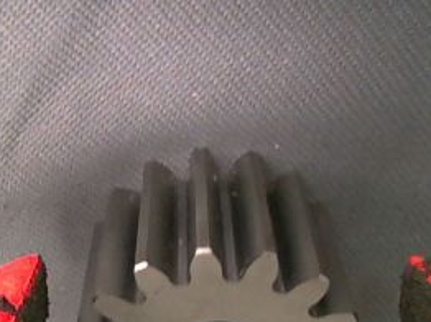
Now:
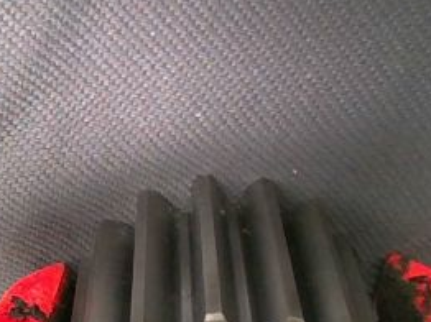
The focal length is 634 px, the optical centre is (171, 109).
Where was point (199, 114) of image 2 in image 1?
[195, 94]
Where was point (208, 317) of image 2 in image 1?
[198, 251]
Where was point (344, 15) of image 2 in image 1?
[314, 11]
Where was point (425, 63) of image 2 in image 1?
[383, 52]
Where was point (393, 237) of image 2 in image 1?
[365, 207]
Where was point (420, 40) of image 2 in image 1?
[377, 32]
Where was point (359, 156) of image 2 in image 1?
[331, 133]
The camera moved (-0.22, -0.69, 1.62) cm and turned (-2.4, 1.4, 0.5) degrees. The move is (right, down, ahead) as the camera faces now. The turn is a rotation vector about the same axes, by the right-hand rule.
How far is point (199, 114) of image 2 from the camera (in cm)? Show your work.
Match in image 1: (195, 94)
Lens distortion: small
Without the rotation = (195, 94) rotated by (2.4, -1.4, -0.5) degrees = (179, 67)
Disparity in y = 67 - 114 = -47 px
Pixels from centre = 67 - 109 = -42 px
Depth = (focal length × move down - pixels from centre × move ahead) / disparity = (634 × (-0.69) - (-42) × 1.62) / (-47) = (-437.46 - (-68.04)) / (-47) = -369.42 / (-47) = 7.9 cm
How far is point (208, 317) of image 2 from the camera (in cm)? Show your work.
Match in image 1: (198, 251)
Lens distortion: small
Without the rotation = (198, 251) rotated by (2.4, -1.4, -0.5) degrees = (183, 223)
Disparity in y = 223 - 317 = -94 px
Pixels from centre = 223 - 109 = 114 px
Depth = (focal length × move down - pixels from centre × move ahead) / disparity = (634 × (-0.69) - 114 × 1.62) / (-94) = (-437.46 - 184.68) / (-94) = -622.14 / (-94) = 6.6 cm
